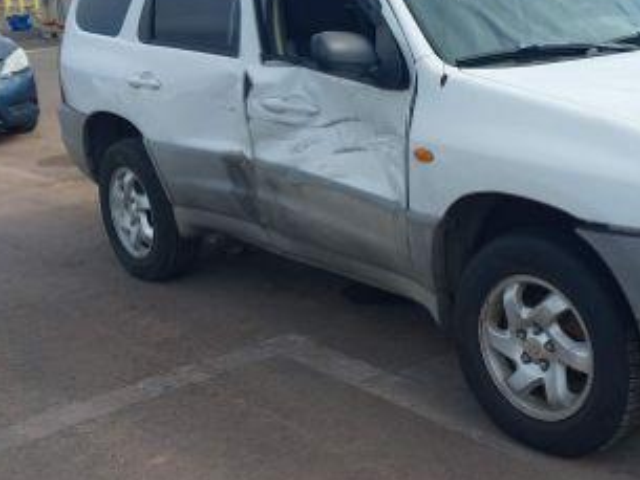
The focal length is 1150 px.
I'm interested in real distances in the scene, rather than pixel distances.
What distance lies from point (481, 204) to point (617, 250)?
68cm

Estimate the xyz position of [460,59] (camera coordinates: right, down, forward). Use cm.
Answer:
(52, -67, 424)

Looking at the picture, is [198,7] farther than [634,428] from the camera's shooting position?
Yes

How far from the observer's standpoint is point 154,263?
6371mm

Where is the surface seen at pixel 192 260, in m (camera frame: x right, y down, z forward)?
(-0.69, 0.11, 6.44)

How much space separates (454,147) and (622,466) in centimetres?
125

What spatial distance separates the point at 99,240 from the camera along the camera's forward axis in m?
7.68

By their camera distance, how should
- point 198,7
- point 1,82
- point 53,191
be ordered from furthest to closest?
1. point 1,82
2. point 53,191
3. point 198,7

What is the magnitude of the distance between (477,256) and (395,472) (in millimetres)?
806

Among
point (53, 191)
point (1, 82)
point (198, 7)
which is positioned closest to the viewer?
point (198, 7)

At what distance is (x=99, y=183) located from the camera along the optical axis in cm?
675

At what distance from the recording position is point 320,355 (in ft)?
17.1

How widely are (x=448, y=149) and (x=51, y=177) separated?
6.55 meters

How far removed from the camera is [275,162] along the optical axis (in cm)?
508

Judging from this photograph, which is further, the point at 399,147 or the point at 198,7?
the point at 198,7

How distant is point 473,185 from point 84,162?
3439 millimetres

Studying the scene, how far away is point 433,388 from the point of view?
4.73 meters

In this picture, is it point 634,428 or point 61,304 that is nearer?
point 634,428

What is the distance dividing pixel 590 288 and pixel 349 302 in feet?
7.78

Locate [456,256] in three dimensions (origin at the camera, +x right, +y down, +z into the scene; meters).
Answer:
(0.51, 0.06, 4.28)

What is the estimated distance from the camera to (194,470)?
4238mm

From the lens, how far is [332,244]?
16.0 ft

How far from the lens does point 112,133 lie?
667 centimetres
